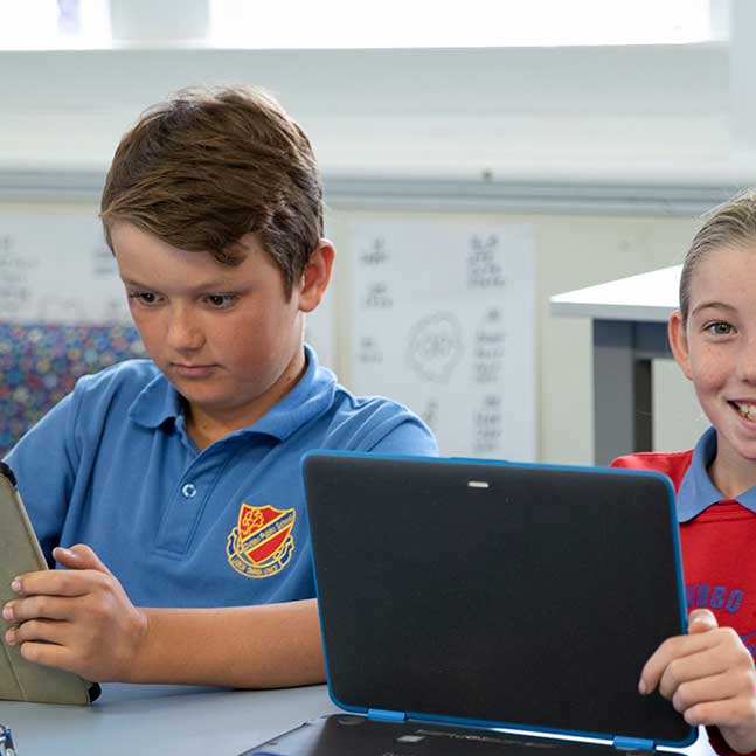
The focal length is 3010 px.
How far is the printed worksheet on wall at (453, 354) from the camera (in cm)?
443.4
